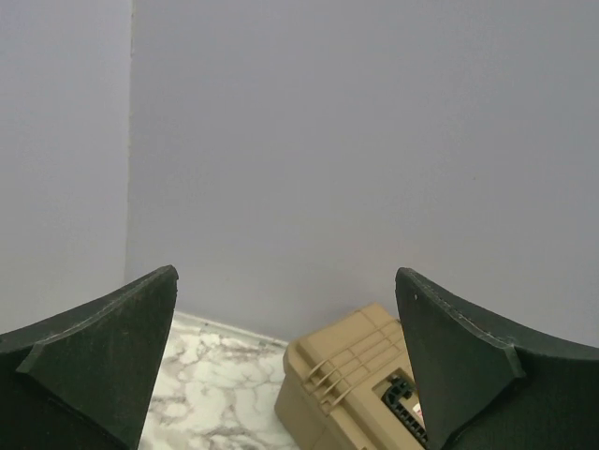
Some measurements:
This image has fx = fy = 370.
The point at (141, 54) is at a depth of 56.9cm.
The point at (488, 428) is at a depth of 7.8cm.
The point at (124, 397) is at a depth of 10.5cm.
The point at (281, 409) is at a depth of 65.9cm.
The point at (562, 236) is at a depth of 65.5cm.
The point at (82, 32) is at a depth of 43.6cm.
